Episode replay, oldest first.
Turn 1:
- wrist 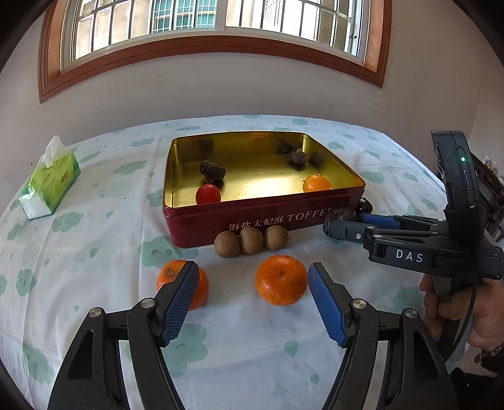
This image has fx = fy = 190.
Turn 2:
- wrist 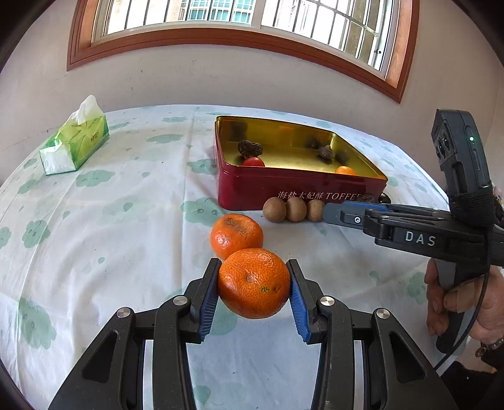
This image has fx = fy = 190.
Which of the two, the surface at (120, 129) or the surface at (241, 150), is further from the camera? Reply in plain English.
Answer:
Of the surface at (120, 129) and the surface at (241, 150), the one with the larger depth is the surface at (120, 129).
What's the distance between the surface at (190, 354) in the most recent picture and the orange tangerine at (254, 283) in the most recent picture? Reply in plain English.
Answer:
The actual distance between the surface at (190, 354) in the most recent picture and the orange tangerine at (254, 283) in the most recent picture is close to 0.07 metres.
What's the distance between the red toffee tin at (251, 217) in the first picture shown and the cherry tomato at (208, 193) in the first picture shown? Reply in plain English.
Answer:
The actual distance between the red toffee tin at (251, 217) in the first picture shown and the cherry tomato at (208, 193) in the first picture shown is close to 0.06 metres.
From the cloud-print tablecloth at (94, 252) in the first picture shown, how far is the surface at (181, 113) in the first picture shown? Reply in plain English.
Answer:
The surface at (181, 113) in the first picture shown lies at a distance from the cloud-print tablecloth at (94, 252) in the first picture shown of about 0.59 metres.
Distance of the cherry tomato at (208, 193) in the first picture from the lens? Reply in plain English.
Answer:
In camera coordinates, the cherry tomato at (208, 193) in the first picture has a depth of 0.21 metres.
